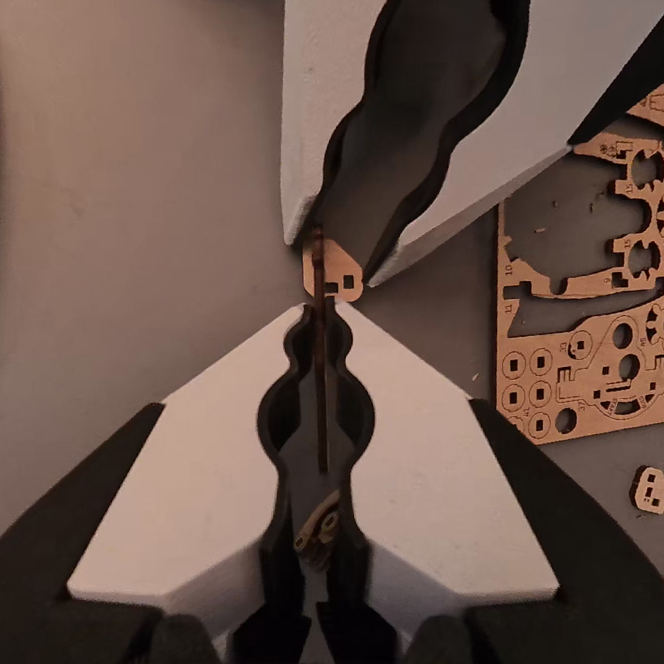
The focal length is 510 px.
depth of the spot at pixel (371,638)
180 mm.
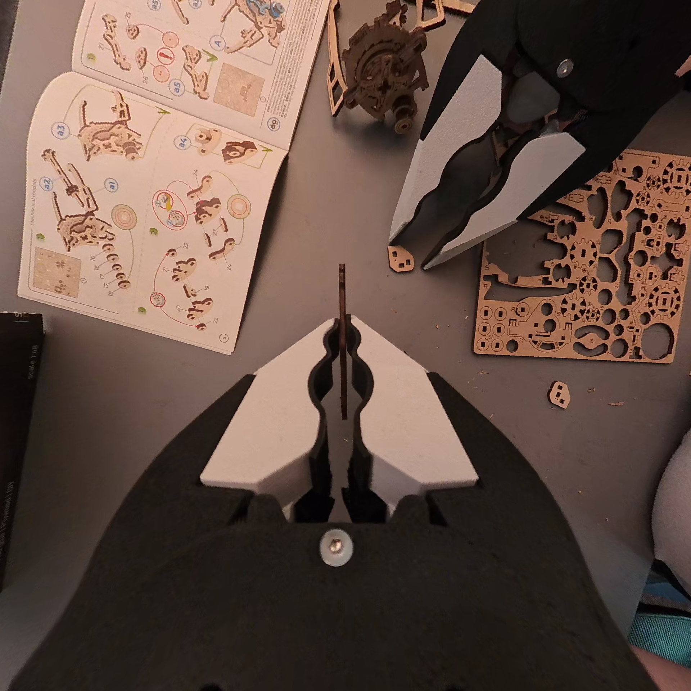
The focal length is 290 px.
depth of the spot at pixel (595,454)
248 mm.
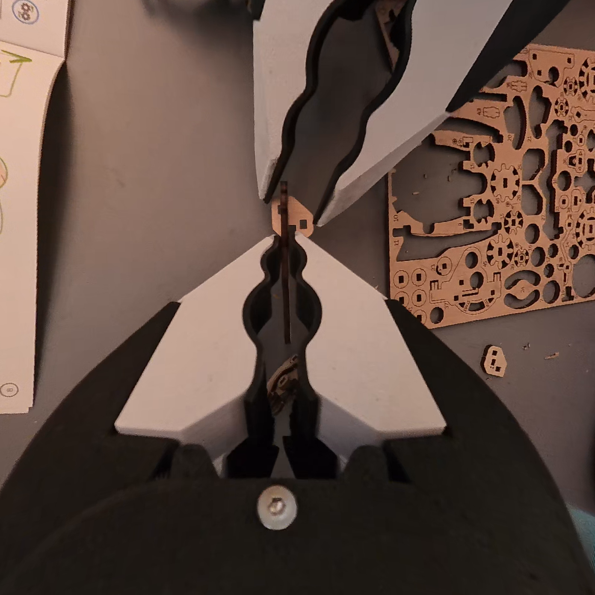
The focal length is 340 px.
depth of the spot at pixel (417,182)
194 mm.
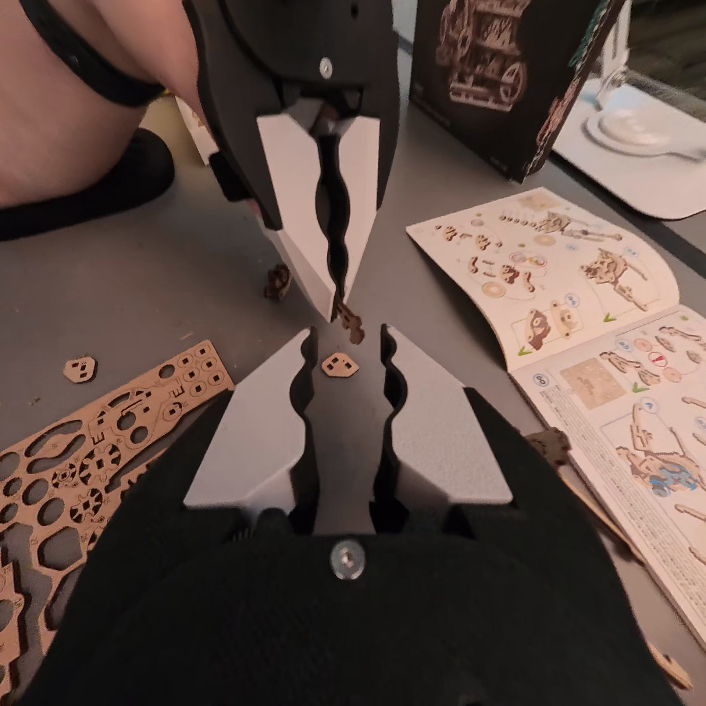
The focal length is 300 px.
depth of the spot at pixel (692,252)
233 mm.
